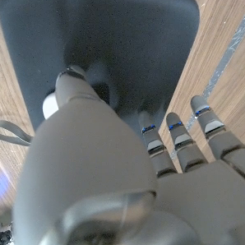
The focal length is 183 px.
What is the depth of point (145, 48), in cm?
14.7
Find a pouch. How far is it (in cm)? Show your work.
Position in the image: (118, 34)
Endpoints: (9, 53), (188, 53)
Span in pixels = 188 − 9 = 179 px
Real span ≈ 13.9 cm
Distance = focal length × real span / span in pixels = 183 × 13.9 / 179 = 14.2 cm
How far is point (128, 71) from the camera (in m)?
0.158
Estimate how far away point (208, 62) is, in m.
0.277
